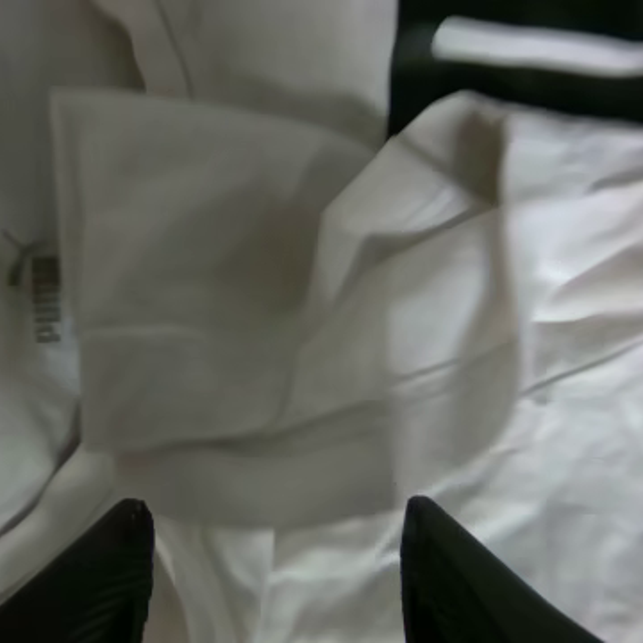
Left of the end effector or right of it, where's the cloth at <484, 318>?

right

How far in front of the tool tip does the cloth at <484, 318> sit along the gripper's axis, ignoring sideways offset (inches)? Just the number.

2.3

